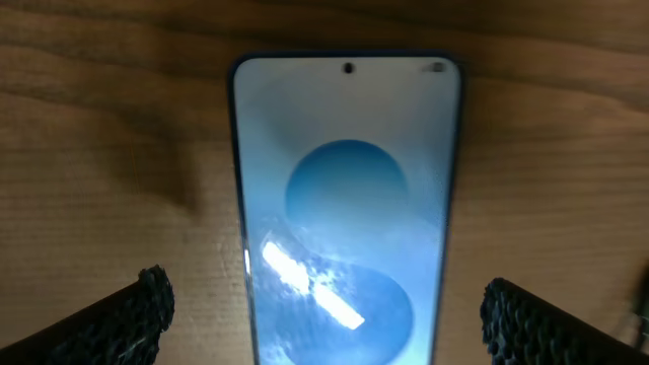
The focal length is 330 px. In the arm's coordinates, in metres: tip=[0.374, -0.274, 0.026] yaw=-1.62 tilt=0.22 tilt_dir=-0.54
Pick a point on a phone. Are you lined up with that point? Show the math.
Phone: pixel (346, 116)
Where the gripper would land: (316, 253)
Offset right in the picture: about 0.011 m
Offset up in the picture: about 0.051 m
Picture right, in the arm's axes = (cos(yaw), sin(yaw)) = (cos(-1.62), sin(-1.62)) = (-0.049, -0.999)
Picture up, in the arm's axes = (-sin(yaw), cos(yaw)) = (0.999, -0.049)
Move = offset right * picture right + offset up * picture up = 0.011 * (-0.049, -0.999) + 0.051 * (0.999, -0.049) = (0.050, -0.013) m
Target = tip + move = (0.374, -0.274) + (0.050, -0.013) = (0.424, -0.287) m
Distance to move = sqrt(0.050^2 + (-0.013)^2) = 0.052 m
Lined up (within 0.02 m)? 0.052 >= 0.02, so no
